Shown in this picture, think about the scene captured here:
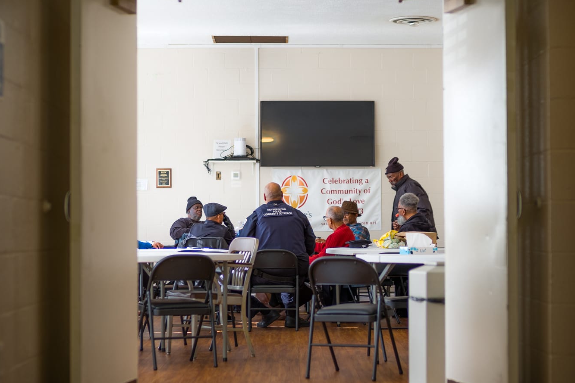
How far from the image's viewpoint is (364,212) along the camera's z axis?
8941mm

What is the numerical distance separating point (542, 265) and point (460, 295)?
1.43 ft

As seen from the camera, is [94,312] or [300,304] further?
[300,304]

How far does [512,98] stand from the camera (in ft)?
10.2

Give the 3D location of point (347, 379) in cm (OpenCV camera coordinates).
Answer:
(38, 118, 468)

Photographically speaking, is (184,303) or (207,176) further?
(207,176)

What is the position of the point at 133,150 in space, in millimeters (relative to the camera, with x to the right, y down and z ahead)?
(-737, -196, 3606)

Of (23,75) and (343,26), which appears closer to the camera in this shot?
(23,75)

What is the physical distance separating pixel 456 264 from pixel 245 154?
551cm

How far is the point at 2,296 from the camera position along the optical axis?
8.98 ft

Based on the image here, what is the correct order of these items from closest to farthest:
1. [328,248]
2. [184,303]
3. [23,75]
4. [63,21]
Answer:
[23,75], [63,21], [184,303], [328,248]

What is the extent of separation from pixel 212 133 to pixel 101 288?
579 centimetres

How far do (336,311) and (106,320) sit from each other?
1.72 m

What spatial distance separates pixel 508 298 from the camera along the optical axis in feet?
10.2

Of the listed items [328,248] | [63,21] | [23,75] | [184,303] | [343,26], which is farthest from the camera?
[343,26]

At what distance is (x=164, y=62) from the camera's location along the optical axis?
8.97 meters

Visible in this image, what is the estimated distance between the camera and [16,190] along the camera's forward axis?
9.51 ft

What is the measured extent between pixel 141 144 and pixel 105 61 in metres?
5.64

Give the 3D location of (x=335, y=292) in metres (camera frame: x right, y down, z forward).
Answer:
(0.45, 0.95, 7.01)

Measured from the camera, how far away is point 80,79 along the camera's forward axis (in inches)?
123

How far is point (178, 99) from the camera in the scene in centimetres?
897

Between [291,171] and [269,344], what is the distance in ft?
10.9

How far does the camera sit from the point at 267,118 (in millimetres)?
8917
